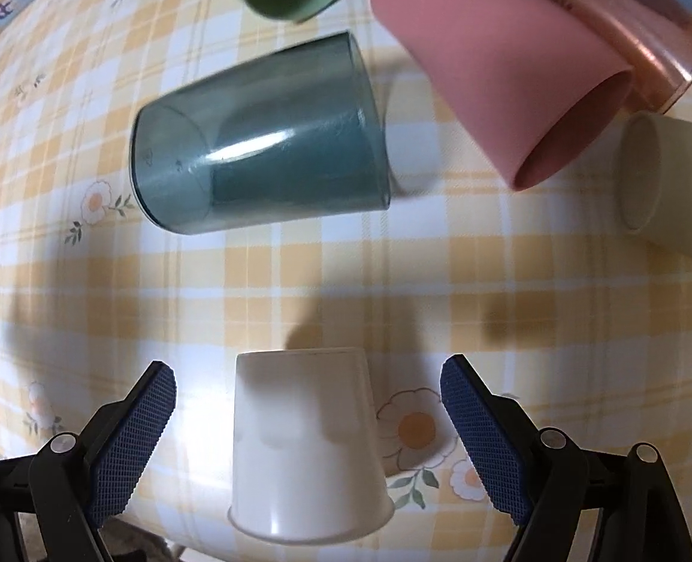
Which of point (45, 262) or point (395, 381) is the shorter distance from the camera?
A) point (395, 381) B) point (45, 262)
A
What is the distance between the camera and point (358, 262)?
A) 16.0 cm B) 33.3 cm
A
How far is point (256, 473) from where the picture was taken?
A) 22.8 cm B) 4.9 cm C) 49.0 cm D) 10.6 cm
D
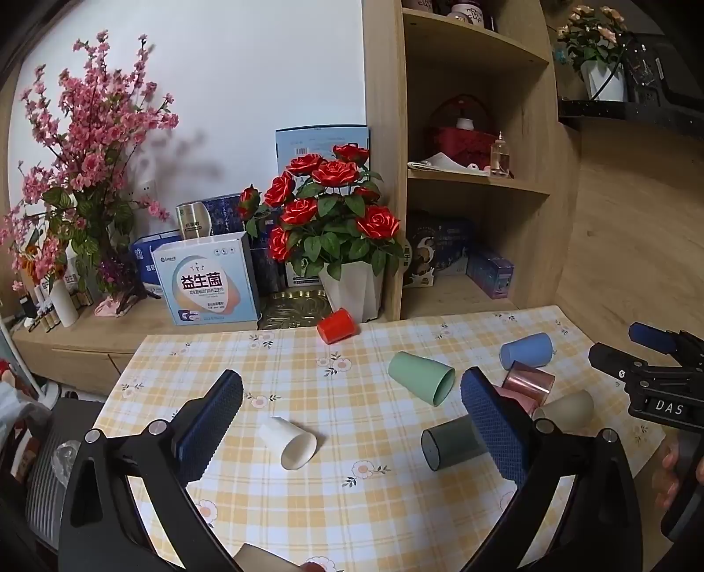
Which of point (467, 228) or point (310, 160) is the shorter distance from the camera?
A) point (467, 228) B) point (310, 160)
B
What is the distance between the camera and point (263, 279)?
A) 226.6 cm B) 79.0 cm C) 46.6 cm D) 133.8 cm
B
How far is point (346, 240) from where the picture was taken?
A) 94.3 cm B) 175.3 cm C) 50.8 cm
C
